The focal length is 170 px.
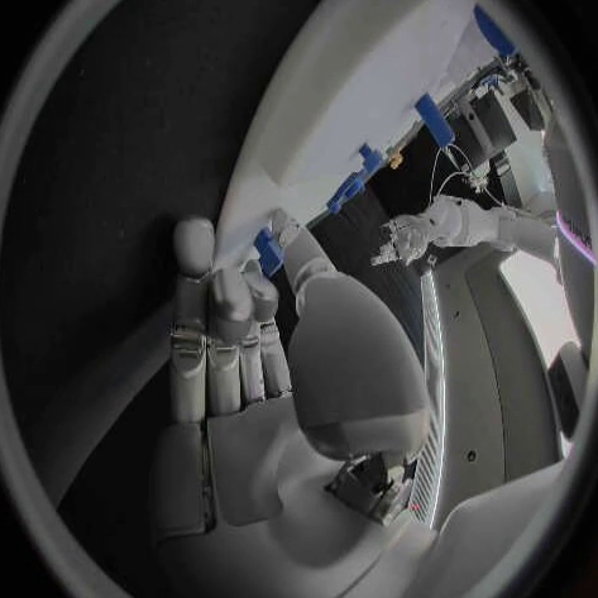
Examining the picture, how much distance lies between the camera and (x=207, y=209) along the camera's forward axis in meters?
0.067

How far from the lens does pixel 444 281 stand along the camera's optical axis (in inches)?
76.45

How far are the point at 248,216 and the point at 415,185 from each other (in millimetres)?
2716

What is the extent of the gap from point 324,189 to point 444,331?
2193 mm

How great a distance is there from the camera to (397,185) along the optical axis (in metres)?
1.984

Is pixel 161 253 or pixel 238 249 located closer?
pixel 161 253

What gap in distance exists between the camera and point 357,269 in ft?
4.004

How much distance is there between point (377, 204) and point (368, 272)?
114.7cm

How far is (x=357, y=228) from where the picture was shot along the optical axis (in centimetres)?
142.5

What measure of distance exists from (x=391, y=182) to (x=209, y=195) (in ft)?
8.851

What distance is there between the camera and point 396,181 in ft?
6.461

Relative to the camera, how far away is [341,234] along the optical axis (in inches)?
48.86

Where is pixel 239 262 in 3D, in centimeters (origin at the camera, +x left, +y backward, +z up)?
(5.5, -15.0, 2.7)

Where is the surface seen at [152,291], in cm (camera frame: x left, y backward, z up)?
(7.9, -7.1, 0.3)

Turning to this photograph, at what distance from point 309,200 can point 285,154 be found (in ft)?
0.431

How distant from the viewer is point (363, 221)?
154.1cm

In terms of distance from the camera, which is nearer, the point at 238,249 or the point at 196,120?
the point at 196,120

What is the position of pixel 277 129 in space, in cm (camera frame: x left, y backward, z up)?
(0.7, -4.4, 4.3)

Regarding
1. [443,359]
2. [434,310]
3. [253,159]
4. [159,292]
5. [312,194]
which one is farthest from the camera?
[434,310]

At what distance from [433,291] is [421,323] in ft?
1.839

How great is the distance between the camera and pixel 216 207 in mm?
73

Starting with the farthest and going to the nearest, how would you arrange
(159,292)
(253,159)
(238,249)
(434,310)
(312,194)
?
(434,310) > (312,194) > (238,249) > (159,292) > (253,159)

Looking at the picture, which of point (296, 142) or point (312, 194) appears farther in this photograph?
point (312, 194)
